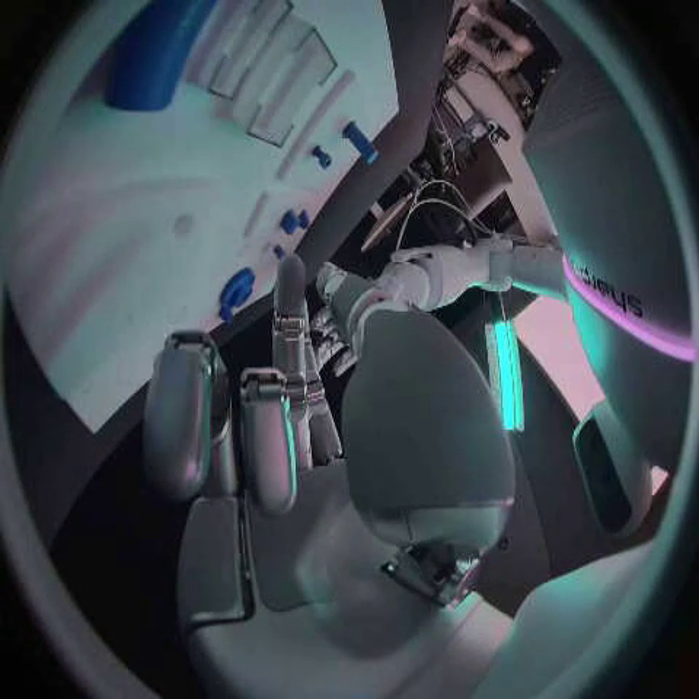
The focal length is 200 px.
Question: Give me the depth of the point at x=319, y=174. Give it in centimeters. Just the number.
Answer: 21.3

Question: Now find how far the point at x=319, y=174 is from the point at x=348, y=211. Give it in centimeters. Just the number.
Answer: 29.4

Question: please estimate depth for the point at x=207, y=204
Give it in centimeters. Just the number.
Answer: 11.7

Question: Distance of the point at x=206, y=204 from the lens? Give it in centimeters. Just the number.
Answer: 11.5

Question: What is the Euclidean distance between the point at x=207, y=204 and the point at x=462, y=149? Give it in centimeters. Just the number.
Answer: 170.1

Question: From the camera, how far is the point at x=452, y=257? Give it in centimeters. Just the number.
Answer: 37.1

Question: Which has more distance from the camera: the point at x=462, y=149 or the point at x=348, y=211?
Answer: point at x=462, y=149

